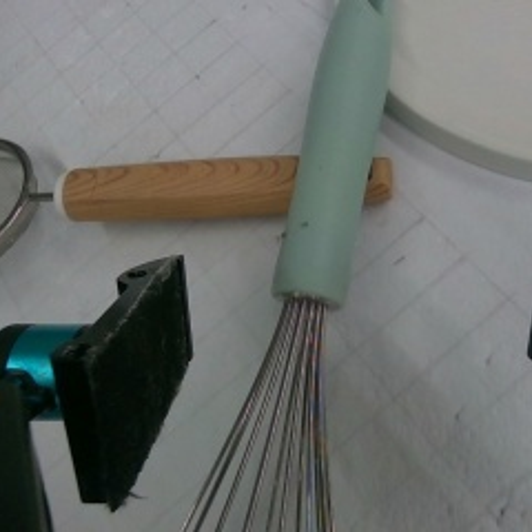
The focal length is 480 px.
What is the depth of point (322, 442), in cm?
15.1
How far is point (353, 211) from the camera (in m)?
0.141
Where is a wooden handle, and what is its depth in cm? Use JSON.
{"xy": [211, 187], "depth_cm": 16.7}
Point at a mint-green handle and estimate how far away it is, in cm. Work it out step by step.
Pixel: (351, 78)
Edges: (305, 142), (370, 155)
Size in the image = √((370 − 305)² + (155 − 142)²) = 66 px
Real size ≈ 2.0 cm
Distance = focal length × real size / size in the image = 480 × 2.0 / 66 = 14.5 cm
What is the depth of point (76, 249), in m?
0.198
